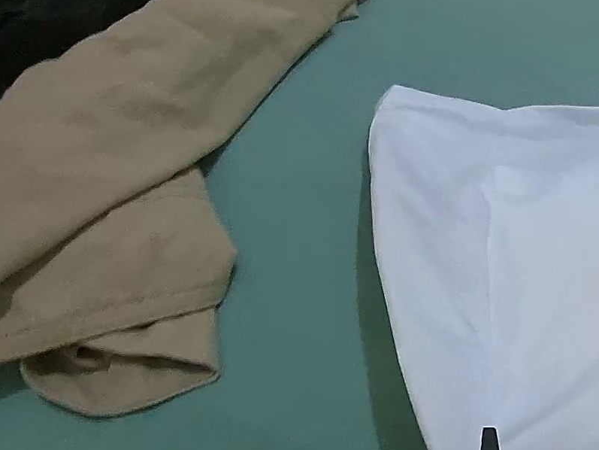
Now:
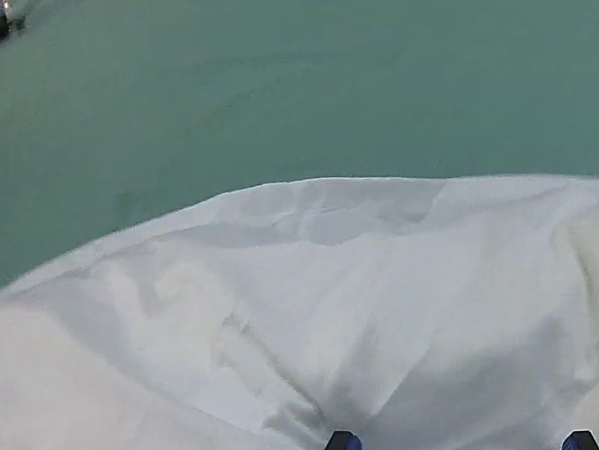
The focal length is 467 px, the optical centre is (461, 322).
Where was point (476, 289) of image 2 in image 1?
out of view
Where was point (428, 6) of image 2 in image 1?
out of view
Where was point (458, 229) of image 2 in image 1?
out of view
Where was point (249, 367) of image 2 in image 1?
out of view
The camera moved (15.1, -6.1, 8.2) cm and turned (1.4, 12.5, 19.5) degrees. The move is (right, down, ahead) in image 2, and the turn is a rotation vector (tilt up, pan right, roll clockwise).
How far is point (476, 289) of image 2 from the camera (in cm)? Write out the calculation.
Same point in image 1: out of view, so can't triangulate
Estimated depth ≈ 14.4 cm
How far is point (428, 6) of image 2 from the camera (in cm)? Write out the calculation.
Same point in image 1: out of view, so can't triangulate
Estimated depth ≈ 33.1 cm
